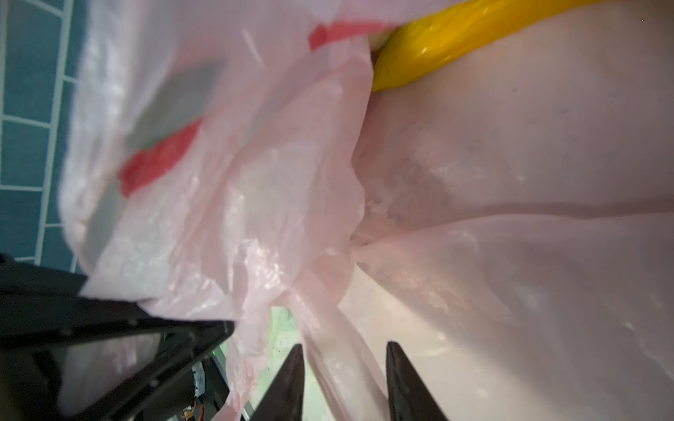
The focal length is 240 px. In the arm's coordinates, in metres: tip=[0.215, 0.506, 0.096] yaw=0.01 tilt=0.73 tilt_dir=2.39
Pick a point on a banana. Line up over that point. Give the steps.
Banana: pixel (437, 48)
Where the gripper would land: (404, 300)
Gap right in the image: about 0.028 m
Gap up in the image: about 0.138 m
Image right, in the arm's axes = (cos(yaw), sin(yaw)) = (cos(0.01), sin(0.01)) = (1.000, 0.010)
Image up, in the arm's axes = (-sin(yaw), cos(yaw)) = (-0.010, 1.000)
Move = gap right * image right + gap up * image up = 0.028 * (1.000, 0.010) + 0.138 * (-0.010, 1.000) = (0.027, 0.138) m
New position = tip + move = (0.215, 0.506) + (0.027, 0.138) = (0.242, 0.644) m
Length of the move = sqrt(0.027^2 + 0.138^2) = 0.141 m
Lined up before moving (within 0.02 m)? 0.141 >= 0.02, so no
